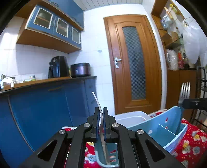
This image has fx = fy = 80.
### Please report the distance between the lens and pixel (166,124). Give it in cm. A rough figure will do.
approx. 13 cm

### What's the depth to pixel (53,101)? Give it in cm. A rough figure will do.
approx. 49 cm

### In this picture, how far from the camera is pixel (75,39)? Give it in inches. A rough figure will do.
approx. 44 in

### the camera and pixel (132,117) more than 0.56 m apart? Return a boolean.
false

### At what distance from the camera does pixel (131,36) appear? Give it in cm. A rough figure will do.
approx. 108 cm

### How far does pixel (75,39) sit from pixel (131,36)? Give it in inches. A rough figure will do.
approx. 37 in

